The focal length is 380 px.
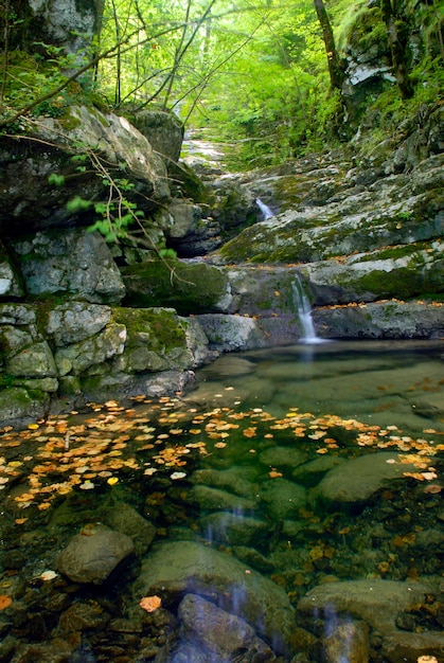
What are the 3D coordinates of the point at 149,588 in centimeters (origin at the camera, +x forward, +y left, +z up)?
(246, 46, -165)

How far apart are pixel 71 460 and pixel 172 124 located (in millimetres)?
9719

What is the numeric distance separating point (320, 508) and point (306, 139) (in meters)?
21.4

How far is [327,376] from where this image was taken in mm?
6812

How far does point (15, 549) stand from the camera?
2.78 meters

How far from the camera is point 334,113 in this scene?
59.4ft

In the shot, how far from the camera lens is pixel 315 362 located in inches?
307

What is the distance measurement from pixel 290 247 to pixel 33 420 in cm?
968

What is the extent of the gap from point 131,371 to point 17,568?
154 inches

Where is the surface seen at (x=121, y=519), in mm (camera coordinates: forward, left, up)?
(3092, 810, -1514)

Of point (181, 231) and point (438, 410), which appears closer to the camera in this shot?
point (438, 410)

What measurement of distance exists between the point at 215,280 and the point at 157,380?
3.74 meters

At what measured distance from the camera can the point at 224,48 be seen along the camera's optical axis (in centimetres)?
1112

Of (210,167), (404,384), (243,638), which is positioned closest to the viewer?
(243,638)

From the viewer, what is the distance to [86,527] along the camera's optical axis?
2955 mm

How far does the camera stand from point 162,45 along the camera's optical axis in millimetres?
9109

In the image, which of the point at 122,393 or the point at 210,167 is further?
the point at 210,167

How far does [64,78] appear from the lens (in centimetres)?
521

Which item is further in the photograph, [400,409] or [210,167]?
[210,167]

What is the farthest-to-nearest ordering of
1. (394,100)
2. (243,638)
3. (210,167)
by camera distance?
(210,167) > (394,100) > (243,638)

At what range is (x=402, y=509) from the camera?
3086mm

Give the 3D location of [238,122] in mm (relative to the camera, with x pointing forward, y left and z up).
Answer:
(23891, -1055, 13017)

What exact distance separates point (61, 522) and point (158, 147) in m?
9.98
